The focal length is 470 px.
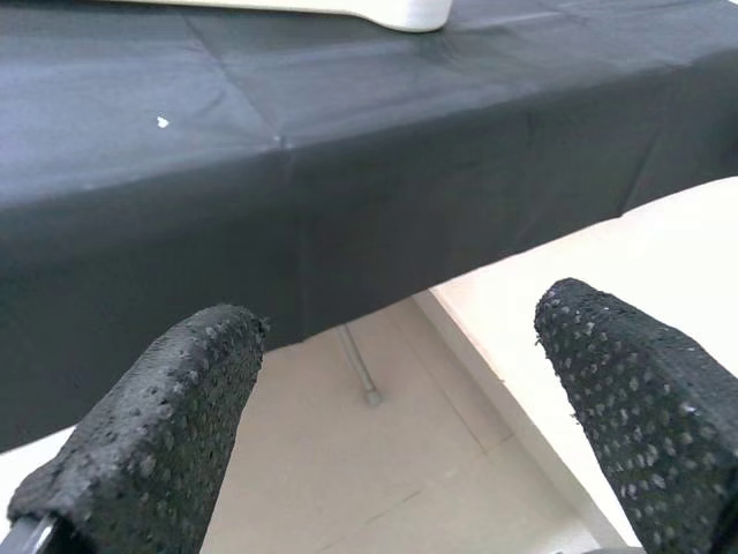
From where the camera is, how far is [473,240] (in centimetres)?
31.5

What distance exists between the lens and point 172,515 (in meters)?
0.063

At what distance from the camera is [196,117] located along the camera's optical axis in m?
0.226

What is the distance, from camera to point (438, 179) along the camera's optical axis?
26.8 cm

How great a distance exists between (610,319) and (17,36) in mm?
320

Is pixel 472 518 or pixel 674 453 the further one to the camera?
pixel 472 518

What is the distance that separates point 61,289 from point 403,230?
172 mm

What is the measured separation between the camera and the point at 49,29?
0.262 m

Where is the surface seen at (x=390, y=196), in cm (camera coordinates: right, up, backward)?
(0.9, 4.2, -25.7)

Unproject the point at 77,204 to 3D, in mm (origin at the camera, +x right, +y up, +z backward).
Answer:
(-119, 28, -189)

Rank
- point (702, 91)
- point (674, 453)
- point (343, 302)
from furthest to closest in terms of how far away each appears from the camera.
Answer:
1. point (702, 91)
2. point (343, 302)
3. point (674, 453)

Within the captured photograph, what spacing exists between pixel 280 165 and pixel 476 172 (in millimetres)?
121

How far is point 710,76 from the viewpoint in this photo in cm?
34.7

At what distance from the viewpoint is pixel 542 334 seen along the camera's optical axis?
0.323 feet

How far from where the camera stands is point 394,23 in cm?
31.7

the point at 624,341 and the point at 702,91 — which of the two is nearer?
the point at 624,341

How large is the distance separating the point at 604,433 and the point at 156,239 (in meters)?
0.191

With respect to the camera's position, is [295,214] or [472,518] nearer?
[295,214]

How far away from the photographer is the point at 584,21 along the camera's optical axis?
0.381 m

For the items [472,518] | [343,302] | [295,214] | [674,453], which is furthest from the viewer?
[472,518]

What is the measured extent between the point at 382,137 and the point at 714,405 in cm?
20.6

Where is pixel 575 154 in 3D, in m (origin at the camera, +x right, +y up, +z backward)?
(0.137, 0.081, -0.317)

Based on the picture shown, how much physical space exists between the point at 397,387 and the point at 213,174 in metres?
0.771
